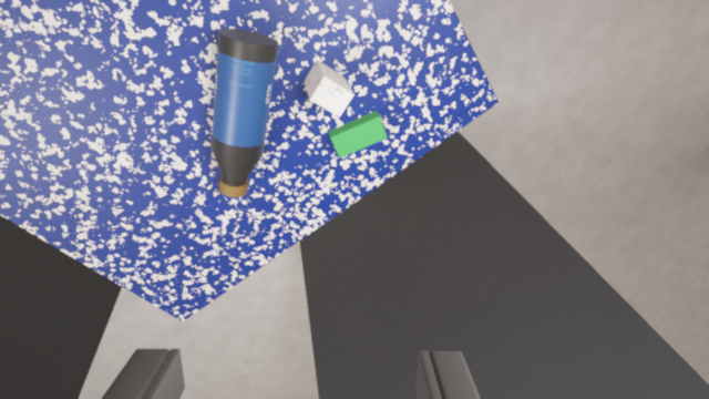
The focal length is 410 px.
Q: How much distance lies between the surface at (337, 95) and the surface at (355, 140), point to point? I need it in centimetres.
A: around 8.1 centimeters
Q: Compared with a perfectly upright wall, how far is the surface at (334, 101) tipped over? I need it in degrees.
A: around 90°
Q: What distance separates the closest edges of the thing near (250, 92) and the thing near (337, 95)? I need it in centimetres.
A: around 3.3 centimeters
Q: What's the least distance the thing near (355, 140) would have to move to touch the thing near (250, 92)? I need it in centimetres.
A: around 6.9 centimeters
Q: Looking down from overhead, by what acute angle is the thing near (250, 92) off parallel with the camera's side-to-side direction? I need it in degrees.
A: around 76°
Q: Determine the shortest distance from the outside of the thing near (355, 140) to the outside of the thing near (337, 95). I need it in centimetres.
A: around 3.5 centimeters
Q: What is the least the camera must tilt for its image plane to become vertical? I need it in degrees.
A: around 55°
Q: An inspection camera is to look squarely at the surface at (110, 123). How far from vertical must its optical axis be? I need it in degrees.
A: around 0°
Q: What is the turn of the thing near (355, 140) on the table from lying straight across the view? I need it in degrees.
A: around 20°
